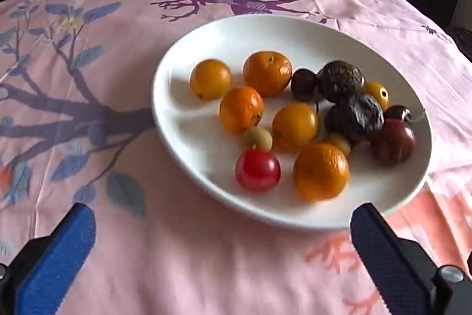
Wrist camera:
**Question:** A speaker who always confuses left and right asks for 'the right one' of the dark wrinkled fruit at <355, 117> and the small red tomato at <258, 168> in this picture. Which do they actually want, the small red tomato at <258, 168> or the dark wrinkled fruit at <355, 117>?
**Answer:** the small red tomato

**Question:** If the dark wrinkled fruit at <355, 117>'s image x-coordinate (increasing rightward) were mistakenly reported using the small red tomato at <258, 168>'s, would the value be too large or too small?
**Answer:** too small

